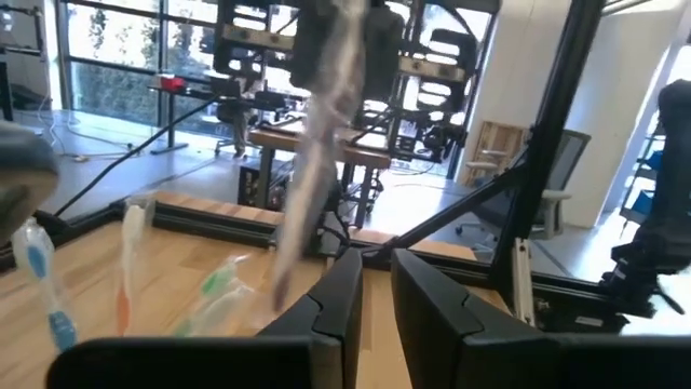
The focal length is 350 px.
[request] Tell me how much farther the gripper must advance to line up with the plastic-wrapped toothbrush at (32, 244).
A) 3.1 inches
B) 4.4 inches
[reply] A
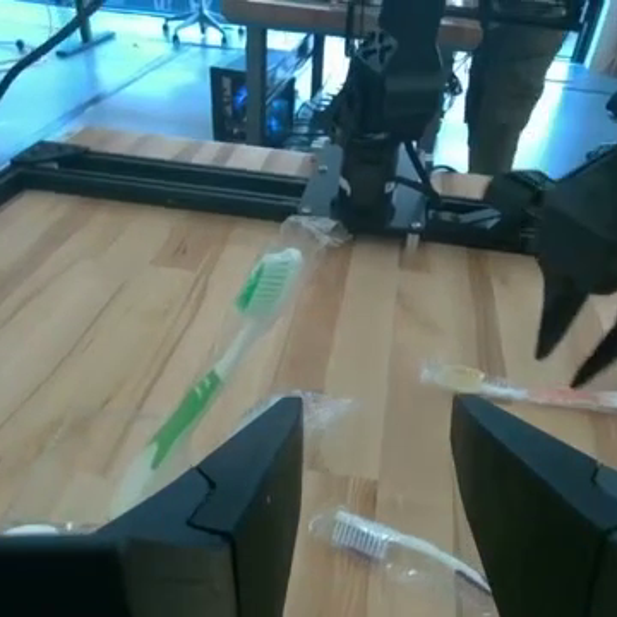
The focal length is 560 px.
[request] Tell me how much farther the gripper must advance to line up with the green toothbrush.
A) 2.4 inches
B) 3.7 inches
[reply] B
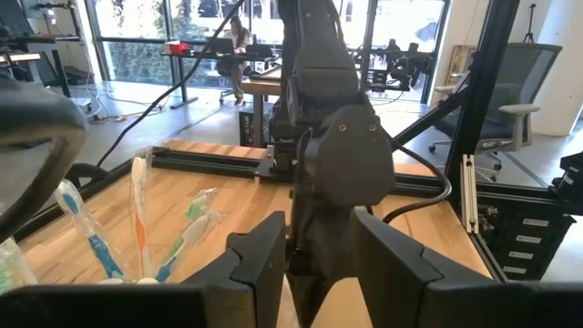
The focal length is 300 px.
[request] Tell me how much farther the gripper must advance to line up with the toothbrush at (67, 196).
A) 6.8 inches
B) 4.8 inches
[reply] B
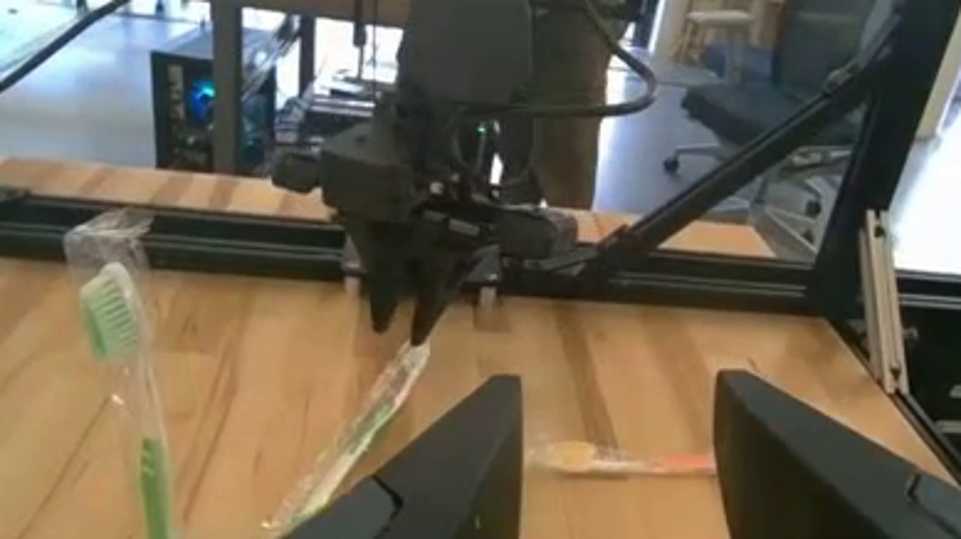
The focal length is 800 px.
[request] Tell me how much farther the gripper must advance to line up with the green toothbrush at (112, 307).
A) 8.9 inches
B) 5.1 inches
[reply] B
